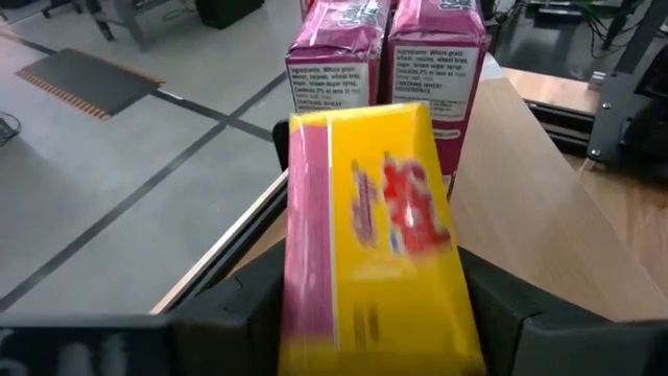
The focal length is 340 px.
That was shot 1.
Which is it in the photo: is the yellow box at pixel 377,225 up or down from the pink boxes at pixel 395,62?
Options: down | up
down

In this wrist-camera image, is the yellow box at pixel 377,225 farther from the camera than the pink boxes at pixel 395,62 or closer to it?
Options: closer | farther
closer

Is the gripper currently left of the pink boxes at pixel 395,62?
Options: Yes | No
Yes

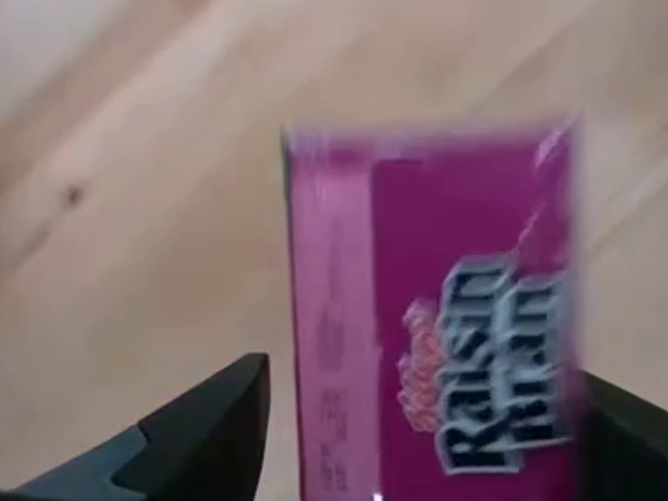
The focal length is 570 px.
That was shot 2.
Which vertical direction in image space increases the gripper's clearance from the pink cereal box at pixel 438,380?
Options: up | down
down

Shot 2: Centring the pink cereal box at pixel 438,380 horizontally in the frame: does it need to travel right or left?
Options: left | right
left

